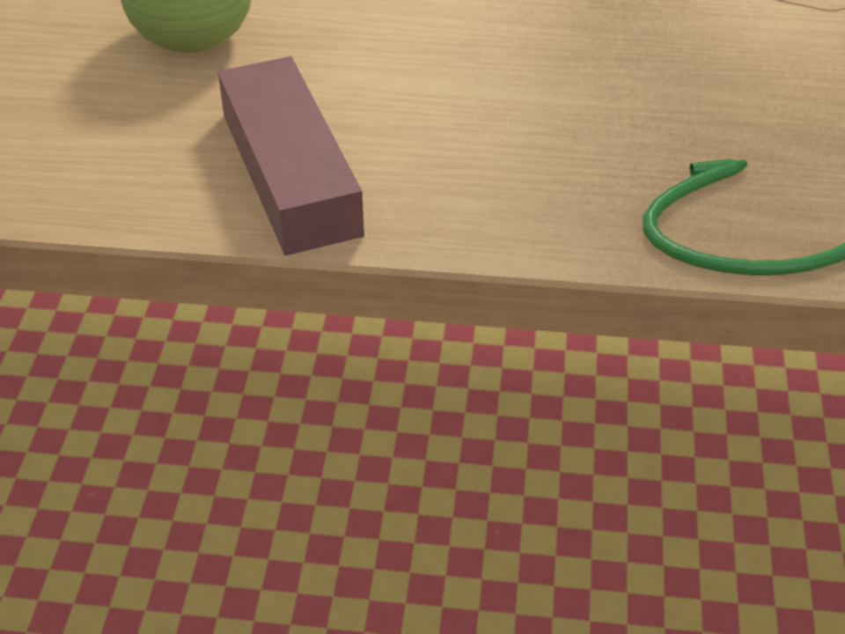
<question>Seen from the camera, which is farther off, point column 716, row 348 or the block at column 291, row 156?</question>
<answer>point column 716, row 348</answer>
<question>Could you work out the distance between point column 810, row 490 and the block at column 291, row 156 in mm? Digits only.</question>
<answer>861</answer>
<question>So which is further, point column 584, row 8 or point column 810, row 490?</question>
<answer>point column 810, row 490</answer>
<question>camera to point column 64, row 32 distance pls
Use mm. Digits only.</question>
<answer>649</answer>
